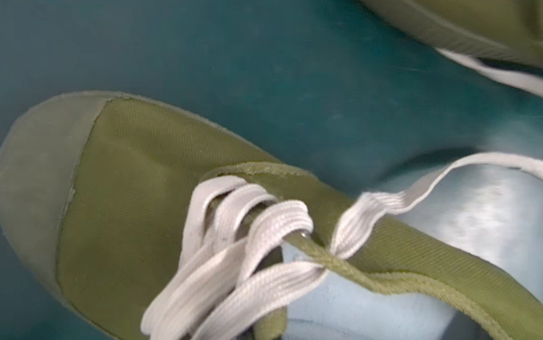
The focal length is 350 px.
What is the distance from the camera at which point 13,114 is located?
0.578ft

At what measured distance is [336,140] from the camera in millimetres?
193

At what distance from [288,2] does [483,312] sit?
0.166 m

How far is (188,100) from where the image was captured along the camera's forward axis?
18.5 centimetres

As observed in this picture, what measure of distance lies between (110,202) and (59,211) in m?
0.032

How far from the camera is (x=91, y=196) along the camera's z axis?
162 mm

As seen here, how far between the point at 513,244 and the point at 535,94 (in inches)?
3.24

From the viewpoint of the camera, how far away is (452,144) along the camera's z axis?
0.199 m

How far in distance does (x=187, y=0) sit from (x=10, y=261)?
158 mm

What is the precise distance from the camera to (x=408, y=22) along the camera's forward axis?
18.2 centimetres

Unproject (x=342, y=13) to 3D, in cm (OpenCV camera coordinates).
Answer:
(4.0, -8.4, 19.6)

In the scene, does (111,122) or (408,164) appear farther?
(408,164)

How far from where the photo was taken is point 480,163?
0.658ft

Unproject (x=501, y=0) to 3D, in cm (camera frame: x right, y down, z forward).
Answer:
(10.2, -7.1, 15.7)

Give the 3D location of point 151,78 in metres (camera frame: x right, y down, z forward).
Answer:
(-0.065, -0.046, 0.184)

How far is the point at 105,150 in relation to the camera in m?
0.161

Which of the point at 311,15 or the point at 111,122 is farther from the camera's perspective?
the point at 311,15

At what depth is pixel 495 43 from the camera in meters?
0.171

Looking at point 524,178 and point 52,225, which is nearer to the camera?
point 52,225

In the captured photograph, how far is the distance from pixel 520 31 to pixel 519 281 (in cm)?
12.5

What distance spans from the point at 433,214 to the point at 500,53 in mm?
84
